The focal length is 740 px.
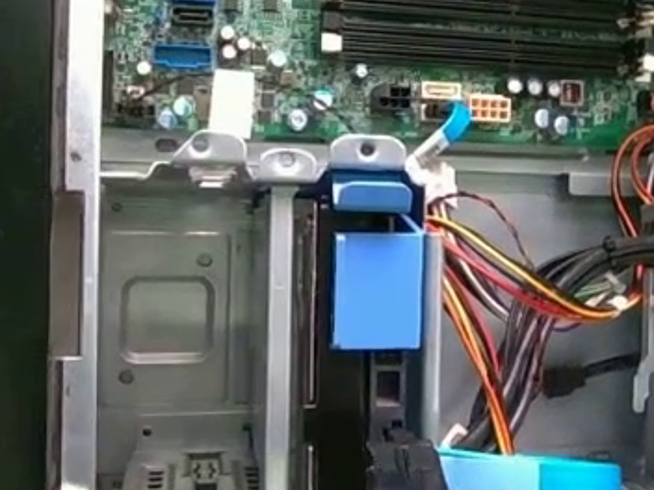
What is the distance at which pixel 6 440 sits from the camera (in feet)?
0.45

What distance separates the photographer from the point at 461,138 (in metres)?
0.31

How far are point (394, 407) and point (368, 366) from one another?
0.46 inches

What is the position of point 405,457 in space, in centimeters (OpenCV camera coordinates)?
(1.6, 4.3, 15.1)

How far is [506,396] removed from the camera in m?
0.29

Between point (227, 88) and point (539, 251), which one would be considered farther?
point (539, 251)

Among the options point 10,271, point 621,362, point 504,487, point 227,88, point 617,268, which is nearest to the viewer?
point 10,271

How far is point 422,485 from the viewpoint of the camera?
0.14 metres

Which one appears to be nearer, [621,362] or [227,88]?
[227,88]

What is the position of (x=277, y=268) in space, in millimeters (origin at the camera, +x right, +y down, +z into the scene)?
(-11, 5, 165)

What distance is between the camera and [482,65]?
304 millimetres

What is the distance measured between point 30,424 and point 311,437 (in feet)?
0.20

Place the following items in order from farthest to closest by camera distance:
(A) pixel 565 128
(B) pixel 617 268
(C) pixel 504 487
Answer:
(A) pixel 565 128, (B) pixel 617 268, (C) pixel 504 487

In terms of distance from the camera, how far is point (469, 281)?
293 millimetres

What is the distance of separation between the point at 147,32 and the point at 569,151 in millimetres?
189

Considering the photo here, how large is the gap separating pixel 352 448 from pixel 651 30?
241 mm

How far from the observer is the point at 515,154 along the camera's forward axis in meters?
0.33

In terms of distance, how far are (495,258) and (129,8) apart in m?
0.17

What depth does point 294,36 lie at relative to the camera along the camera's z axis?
0.29m

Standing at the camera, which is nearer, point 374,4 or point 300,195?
point 300,195

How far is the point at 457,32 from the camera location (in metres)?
0.30

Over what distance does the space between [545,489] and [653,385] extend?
5.89 inches

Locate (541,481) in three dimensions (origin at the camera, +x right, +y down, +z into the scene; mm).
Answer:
(48, 53, 166)
